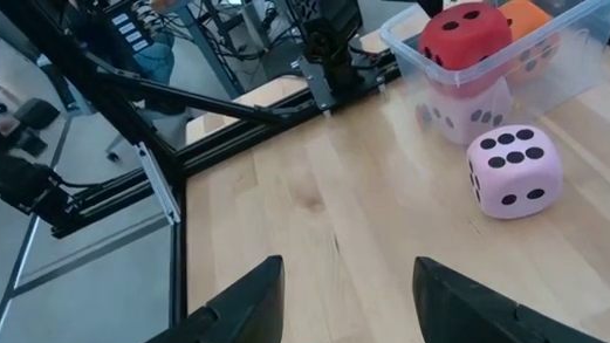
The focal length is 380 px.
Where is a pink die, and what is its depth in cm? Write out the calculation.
Position in the image: (513, 157)
Edges: (503, 126), (528, 214)
Apparent size = sqrt((528 - 503)**2 + (214 - 126)**2) = 91 px
Physical size ~ 10.3 cm
Depth = focal length * physical size / apparent size = 380 * 10.3 / 91 = 43.0 cm
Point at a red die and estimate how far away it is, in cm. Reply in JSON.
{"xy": [466, 33], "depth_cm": 41.7}
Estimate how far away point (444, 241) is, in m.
0.458
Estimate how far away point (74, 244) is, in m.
2.098
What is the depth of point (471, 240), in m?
0.447
